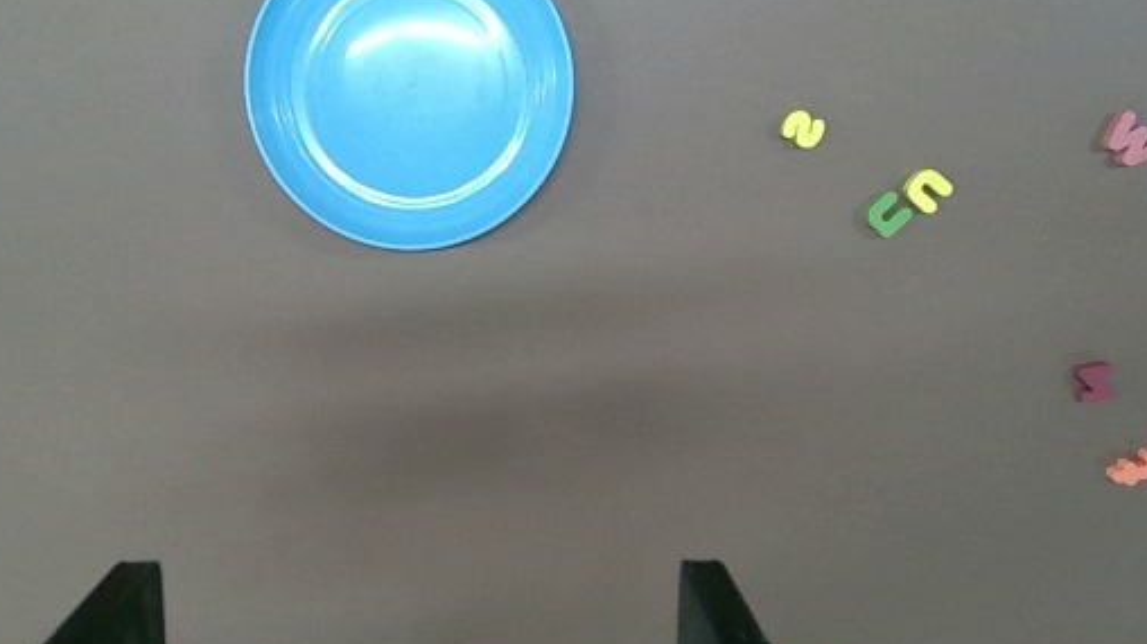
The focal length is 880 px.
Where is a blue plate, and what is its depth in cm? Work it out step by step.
Position in the image: (409, 57)
Endpoints: (244, 83), (572, 83)
Span in the image = 572 - 244 = 328 px
Physical span ≈ 19.8 cm
Depth = focal length · physical span / span in the image = 880 · 19.8 / 328 = 53.1 cm
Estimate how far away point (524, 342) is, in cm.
57.3
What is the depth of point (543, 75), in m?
0.534
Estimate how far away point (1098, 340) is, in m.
0.569
